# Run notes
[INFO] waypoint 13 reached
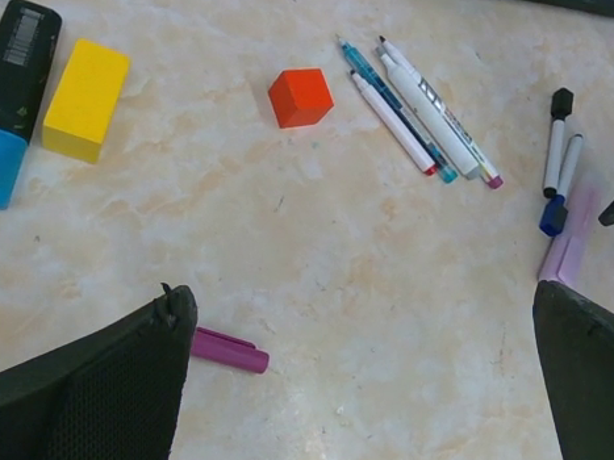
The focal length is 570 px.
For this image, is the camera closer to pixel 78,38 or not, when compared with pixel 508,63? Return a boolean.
true
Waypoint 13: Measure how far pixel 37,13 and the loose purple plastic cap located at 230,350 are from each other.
The estimated distance from the loose purple plastic cap located at 230,350 to pixel 37,13 is 18.7 cm.
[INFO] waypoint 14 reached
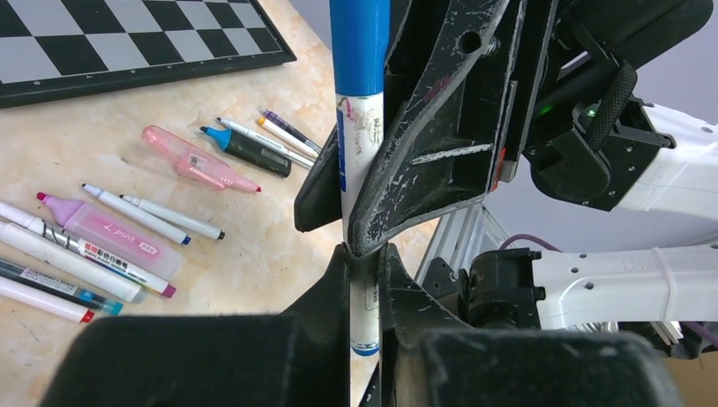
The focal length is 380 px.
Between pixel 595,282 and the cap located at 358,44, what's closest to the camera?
Comparing how far pixel 595,282 and the cap located at 358,44 are from the camera, the nearer is the cap located at 358,44.
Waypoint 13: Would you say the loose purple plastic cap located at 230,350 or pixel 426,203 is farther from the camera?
Comparing the loose purple plastic cap located at 230,350 with pixel 426,203, the object at greater depth is pixel 426,203.
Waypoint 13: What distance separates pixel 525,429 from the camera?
The range from the camera to pixel 525,429 is 34.6 cm.
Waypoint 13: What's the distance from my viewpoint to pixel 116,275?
The z-distance from the camera to pixel 116,275 is 27.7 cm.
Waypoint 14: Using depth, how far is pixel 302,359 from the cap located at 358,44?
distance from pixel 302,359 to the cap located at 358,44 is roughly 8.5 cm
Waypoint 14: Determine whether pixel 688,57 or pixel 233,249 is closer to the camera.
For pixel 688,57 versus pixel 233,249, closer to the camera is pixel 233,249.
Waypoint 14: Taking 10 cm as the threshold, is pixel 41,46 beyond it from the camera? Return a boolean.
true
